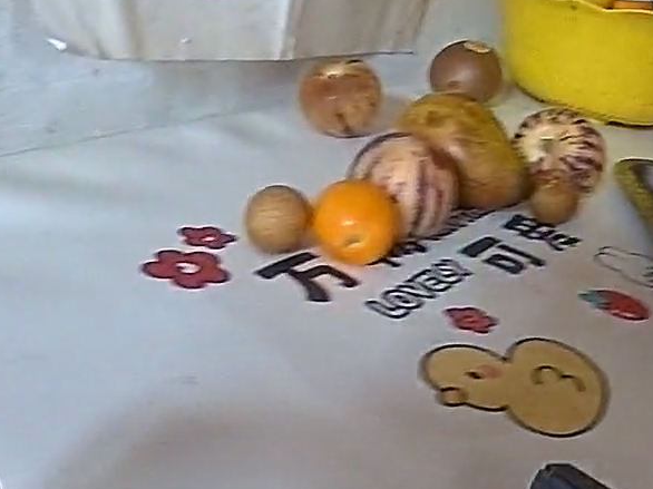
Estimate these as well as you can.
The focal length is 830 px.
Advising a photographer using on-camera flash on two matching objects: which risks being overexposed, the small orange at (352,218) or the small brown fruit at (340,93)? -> the small orange
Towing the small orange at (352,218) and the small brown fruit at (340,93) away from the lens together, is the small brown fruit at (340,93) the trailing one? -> no
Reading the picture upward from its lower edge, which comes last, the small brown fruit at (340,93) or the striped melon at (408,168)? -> the small brown fruit
